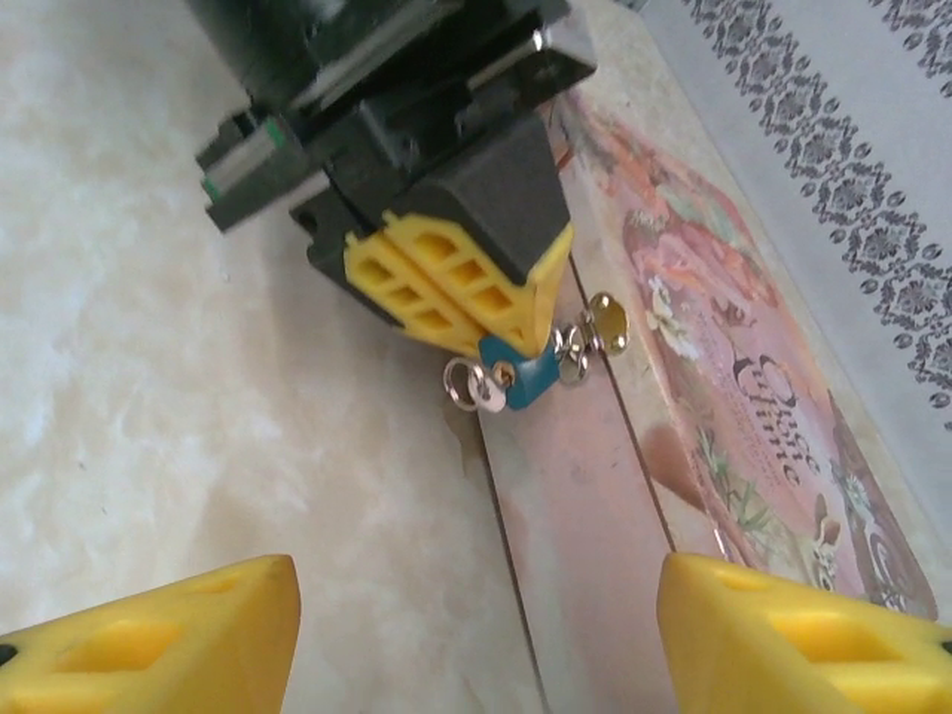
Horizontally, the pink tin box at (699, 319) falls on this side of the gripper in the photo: right
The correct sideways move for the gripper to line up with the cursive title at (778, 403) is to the right.
